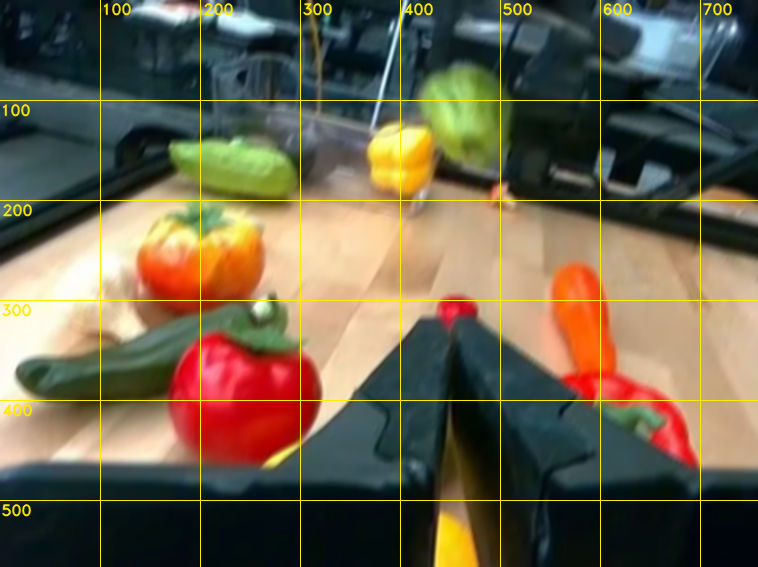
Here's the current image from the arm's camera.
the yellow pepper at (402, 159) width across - 7 cm
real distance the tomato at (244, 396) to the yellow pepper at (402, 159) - 38 cm
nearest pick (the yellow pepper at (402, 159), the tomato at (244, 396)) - The tomato
